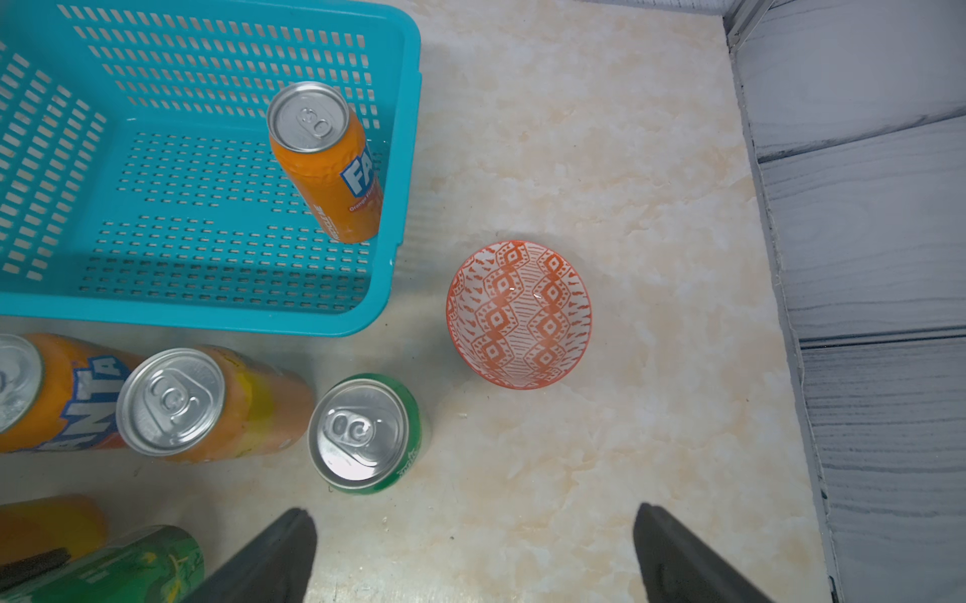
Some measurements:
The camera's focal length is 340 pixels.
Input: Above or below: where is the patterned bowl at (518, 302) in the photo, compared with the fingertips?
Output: above
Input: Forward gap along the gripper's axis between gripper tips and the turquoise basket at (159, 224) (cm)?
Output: approx. 26.1 centimetres
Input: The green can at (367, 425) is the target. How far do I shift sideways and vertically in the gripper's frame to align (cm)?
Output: left by 6.1 centimetres, down by 4.3 centimetres
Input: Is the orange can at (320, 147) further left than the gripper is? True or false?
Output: true
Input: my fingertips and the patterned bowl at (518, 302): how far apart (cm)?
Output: approx. 22.9 centimetres
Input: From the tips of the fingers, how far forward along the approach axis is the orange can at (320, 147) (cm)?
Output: approx. 18.4 centimetres
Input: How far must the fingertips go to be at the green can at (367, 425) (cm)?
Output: approx. 10.8 centimetres
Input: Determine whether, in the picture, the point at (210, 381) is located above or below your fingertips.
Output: above
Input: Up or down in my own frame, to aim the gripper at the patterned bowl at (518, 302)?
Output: down
